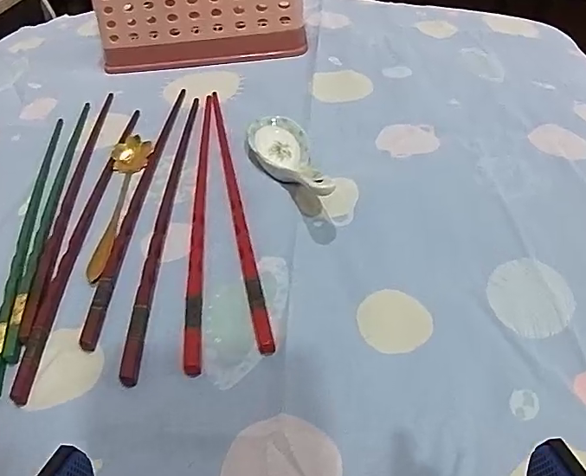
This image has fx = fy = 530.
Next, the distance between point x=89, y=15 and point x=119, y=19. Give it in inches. ~8.3 inches
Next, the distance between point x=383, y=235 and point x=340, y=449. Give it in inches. ~4.8 inches
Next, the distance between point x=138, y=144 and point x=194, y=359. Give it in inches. ~6.6 inches
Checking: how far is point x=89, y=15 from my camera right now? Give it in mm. Roughly 595 millimeters from the viewpoint.
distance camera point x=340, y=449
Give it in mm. Approximately 193 millimeters.
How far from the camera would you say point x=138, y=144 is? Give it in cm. About 33.4 centimeters from the camera.
